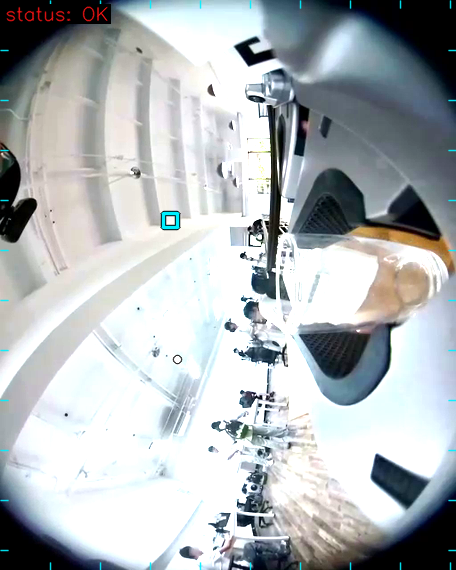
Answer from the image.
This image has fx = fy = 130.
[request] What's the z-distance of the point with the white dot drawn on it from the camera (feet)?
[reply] 14.7 feet
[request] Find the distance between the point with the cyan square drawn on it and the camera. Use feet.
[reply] 12.3 feet
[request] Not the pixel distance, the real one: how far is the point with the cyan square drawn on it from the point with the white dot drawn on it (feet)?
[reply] 15.6 feet
